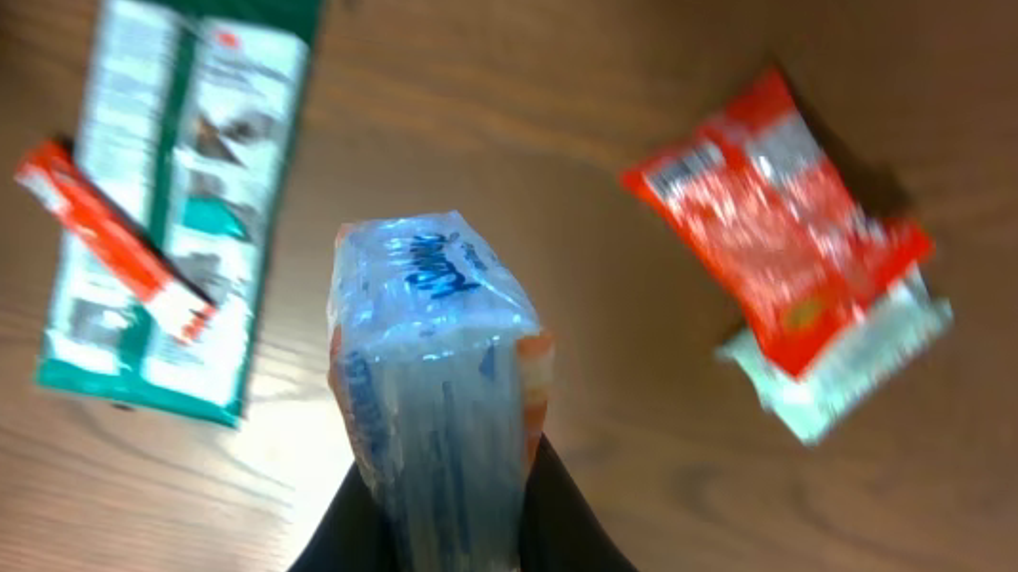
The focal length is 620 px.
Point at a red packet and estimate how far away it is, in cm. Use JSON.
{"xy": [742, 187], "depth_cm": 36.0}
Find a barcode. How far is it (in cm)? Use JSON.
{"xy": [679, 172], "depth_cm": 37.4}
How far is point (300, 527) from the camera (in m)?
0.433
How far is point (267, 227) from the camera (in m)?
0.406
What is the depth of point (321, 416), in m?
0.424
